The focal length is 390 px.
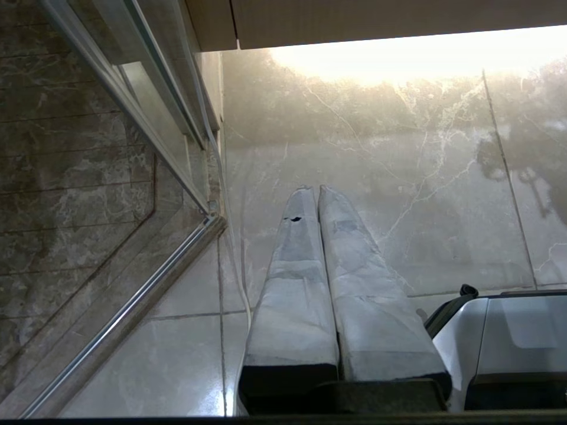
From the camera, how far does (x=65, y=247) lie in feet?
2.280

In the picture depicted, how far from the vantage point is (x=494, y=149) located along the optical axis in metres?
0.790

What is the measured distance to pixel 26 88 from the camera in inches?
31.27

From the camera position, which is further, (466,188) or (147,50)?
(466,188)

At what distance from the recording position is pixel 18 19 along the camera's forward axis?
2.747 ft

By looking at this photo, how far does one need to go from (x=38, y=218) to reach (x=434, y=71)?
2.811ft

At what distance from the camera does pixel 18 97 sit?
31.06 inches

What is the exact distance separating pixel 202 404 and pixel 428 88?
0.768 meters

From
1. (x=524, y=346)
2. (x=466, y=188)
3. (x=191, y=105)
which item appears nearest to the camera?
(x=524, y=346)

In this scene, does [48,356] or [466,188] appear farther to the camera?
[466,188]

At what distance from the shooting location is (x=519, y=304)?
0.467 m

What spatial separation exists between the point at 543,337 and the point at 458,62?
2.036 ft

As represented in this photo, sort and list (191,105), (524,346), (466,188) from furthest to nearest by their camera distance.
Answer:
1. (466,188)
2. (191,105)
3. (524,346)

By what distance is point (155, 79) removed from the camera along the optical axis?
1.601ft

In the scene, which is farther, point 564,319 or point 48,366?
point 48,366

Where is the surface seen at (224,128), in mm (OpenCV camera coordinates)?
(-125, -175, 808)

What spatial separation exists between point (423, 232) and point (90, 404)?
2.209 ft

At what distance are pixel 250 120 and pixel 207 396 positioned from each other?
53.7cm

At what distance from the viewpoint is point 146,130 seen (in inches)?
15.49

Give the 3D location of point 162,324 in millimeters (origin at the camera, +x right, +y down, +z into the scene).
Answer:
(-217, 202, 680)

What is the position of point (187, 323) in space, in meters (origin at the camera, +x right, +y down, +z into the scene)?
(-0.173, 0.199, 0.682)

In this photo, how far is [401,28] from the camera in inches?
22.92

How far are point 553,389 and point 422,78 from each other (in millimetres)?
634
